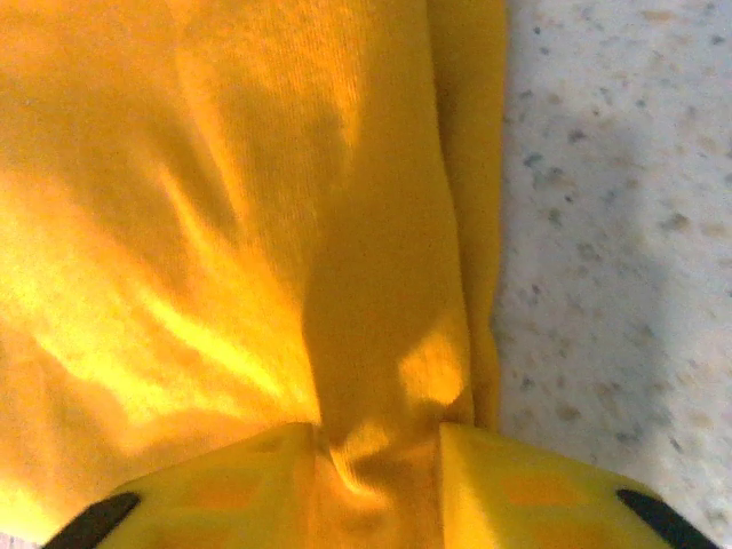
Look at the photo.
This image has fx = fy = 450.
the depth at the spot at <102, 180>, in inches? 3.9
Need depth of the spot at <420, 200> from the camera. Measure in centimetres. 7.7
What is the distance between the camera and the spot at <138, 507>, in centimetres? 6.1
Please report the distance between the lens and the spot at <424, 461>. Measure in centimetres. 8.7
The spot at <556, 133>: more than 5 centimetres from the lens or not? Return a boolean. true
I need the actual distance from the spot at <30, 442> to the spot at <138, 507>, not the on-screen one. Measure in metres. 0.088
